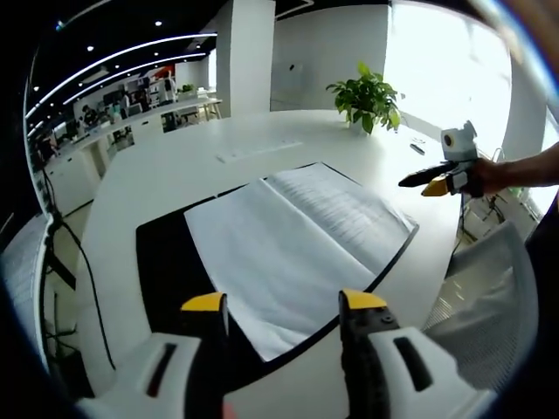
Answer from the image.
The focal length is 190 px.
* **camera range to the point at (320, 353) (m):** 0.154
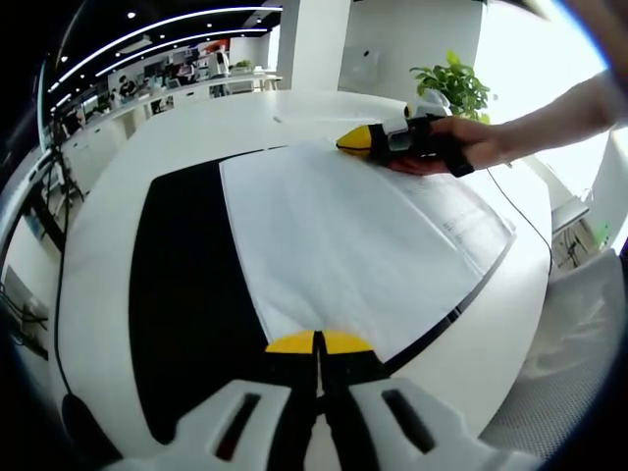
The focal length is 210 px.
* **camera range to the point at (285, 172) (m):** 0.246
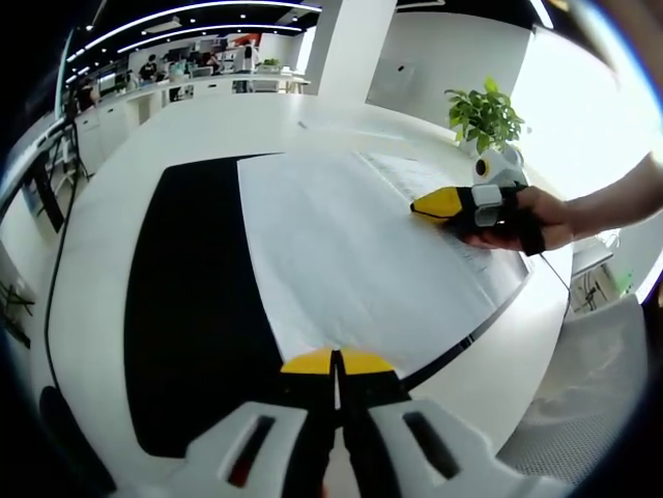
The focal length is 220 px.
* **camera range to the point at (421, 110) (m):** 2.375
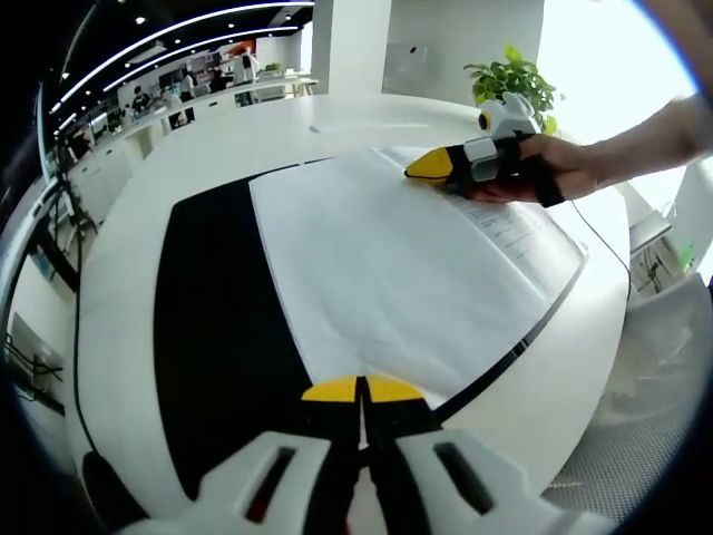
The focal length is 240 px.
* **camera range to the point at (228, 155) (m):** 0.327
